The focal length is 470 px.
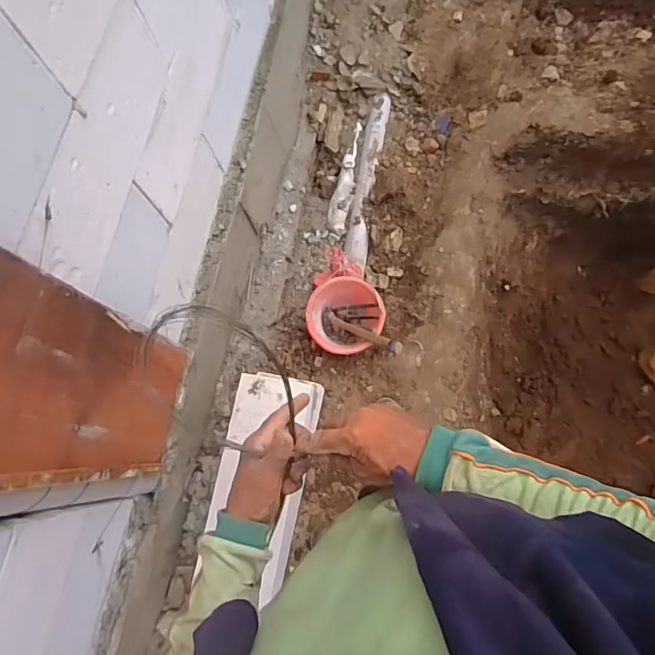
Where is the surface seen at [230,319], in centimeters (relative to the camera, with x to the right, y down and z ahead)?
(-29.1, -2.8, 144.4)

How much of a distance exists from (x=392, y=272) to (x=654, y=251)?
1.164 metres

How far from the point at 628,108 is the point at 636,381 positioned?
1.077 metres

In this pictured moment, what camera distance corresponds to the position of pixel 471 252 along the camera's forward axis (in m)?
1.587

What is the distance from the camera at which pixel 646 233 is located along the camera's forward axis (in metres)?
1.883

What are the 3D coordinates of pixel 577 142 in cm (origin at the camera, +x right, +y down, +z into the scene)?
(88.8, -65.9, 161.7)

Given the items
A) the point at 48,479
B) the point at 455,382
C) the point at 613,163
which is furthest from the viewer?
the point at 613,163

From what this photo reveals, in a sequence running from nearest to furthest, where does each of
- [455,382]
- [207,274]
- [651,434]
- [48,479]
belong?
[48,479] → [207,274] → [455,382] → [651,434]

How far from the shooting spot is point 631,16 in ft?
5.378

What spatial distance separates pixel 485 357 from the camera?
5.386 feet

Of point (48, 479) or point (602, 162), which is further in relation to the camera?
point (602, 162)

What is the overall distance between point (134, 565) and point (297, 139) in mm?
1376

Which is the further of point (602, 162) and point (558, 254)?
point (558, 254)

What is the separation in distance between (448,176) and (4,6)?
4.656 ft

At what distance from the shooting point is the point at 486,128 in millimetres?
1675

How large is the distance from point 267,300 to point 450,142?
2.954ft

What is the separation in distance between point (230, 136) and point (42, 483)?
3.196ft

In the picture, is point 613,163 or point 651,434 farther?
point 651,434

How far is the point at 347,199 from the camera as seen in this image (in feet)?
5.574

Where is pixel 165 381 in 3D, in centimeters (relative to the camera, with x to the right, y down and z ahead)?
(-37.2, 12.2, 110.6)

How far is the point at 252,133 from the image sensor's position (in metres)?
1.392

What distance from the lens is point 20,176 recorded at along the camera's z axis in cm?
63.7

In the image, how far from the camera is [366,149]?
1719mm
